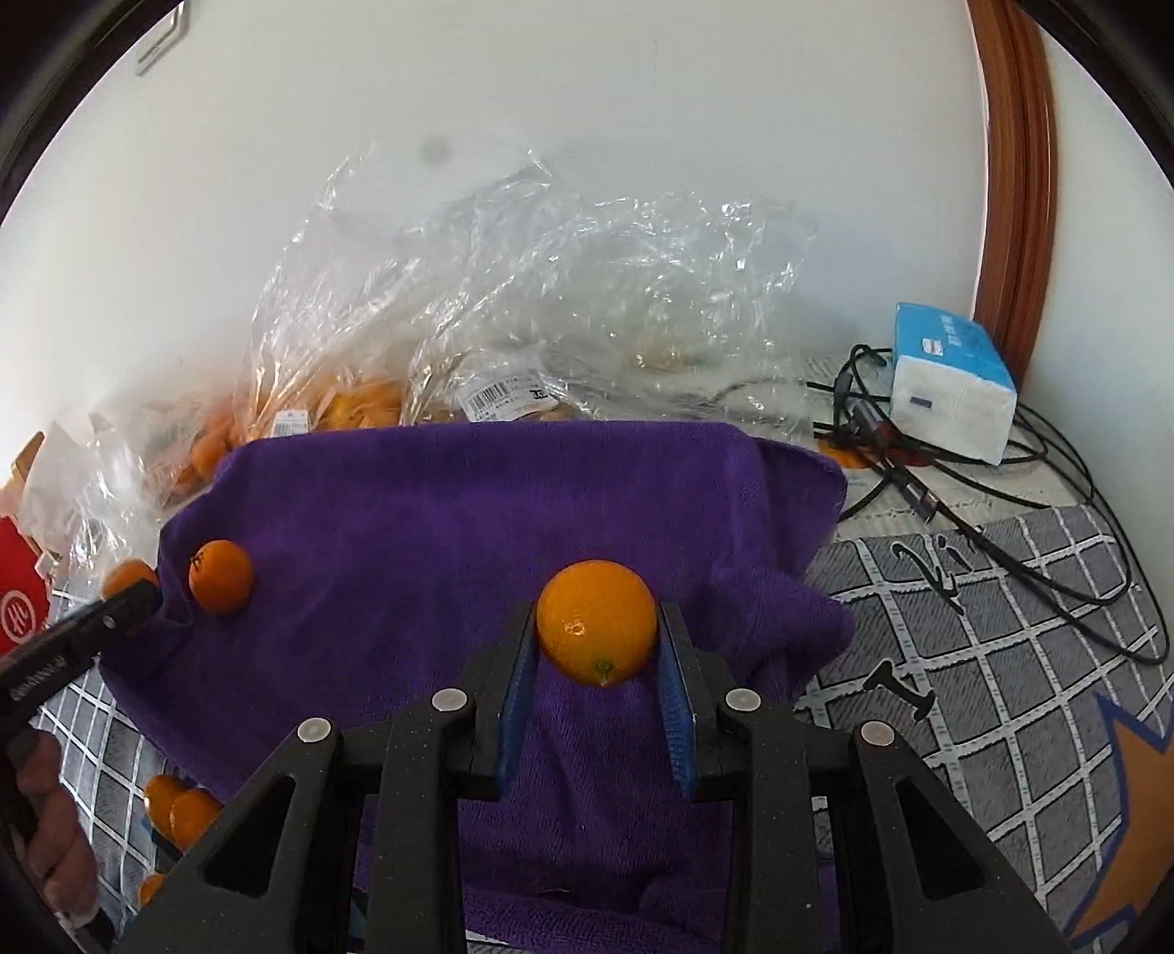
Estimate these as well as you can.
The physical width of the orange @ column 596, row 610 comes out to 0.029 m.
The depth of the orange @ column 596, row 610 is 0.103 m.
The distance from the camera to the purple towel @ column 393, row 548 comes out to 0.213 m.
The actual distance between the orange @ column 596, row 610 and the blue-white tissue pack @ column 955, row 395 is close to 0.258 m.
